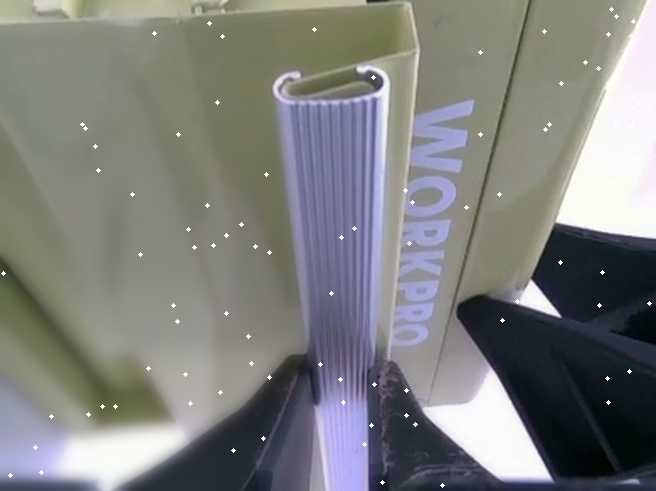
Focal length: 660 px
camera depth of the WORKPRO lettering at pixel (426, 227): 20.0 cm
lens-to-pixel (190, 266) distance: 15.4 cm
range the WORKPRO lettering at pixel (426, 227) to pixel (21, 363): 15.5 cm
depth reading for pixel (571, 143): 17.3 cm
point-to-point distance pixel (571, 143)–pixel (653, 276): 12.8 cm
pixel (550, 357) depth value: 22.9 cm
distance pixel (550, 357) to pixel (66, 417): 20.7 cm
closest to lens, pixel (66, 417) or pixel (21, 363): Pixel (21, 363)
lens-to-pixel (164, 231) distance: 14.5 cm
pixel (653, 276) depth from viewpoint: 27.0 cm
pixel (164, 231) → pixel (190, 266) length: 1.3 cm
